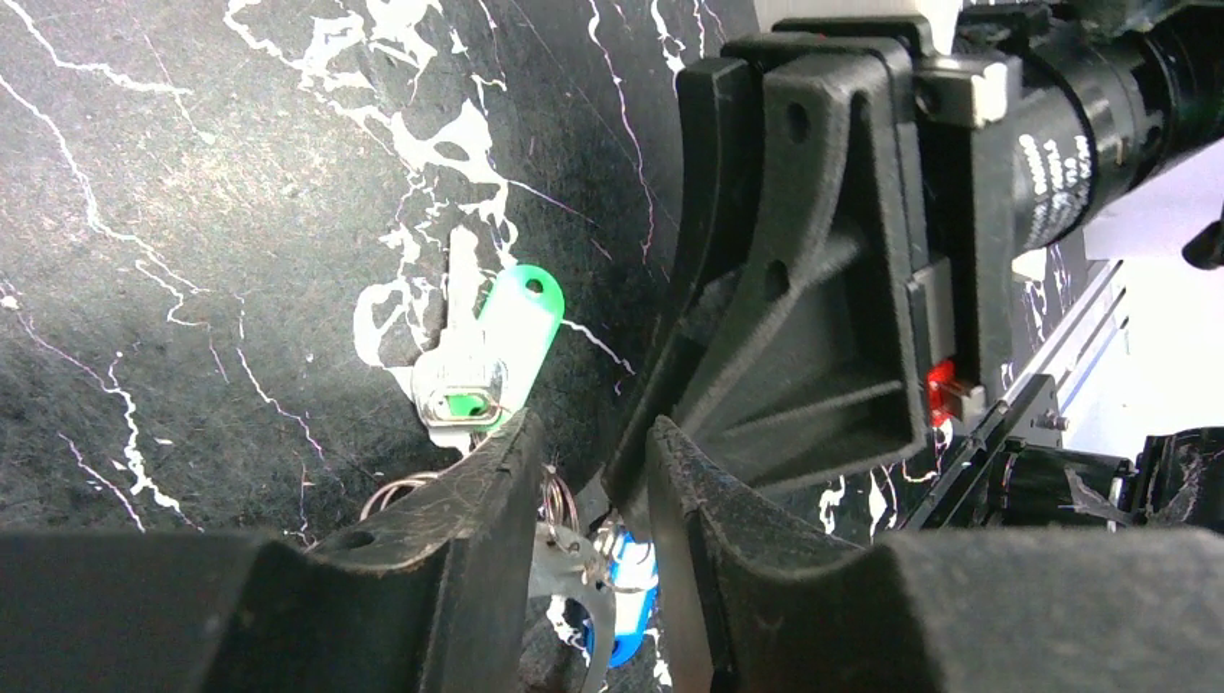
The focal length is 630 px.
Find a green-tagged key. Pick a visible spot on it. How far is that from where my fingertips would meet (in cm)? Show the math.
Where the fingertips would meet: pixel (590, 427), depth ~ 14.9 cm
Green-tagged key: pixel (524, 306), depth ~ 17.8 cm
Forward = object depth - fingertip depth = 17.8 - 14.9 = 2.9 cm
Right of the fingertips ~ -1.9 cm
Down from the fingertips ~ -3.1 cm
Distance = sqrt(forward**2 + right**2 + down**2) = sqrt(2.9**2 + (-1.9)**2 + (-3.1)**2) = 4.7 cm
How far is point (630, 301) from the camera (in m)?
0.20
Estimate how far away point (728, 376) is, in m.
0.14
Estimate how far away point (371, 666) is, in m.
0.05
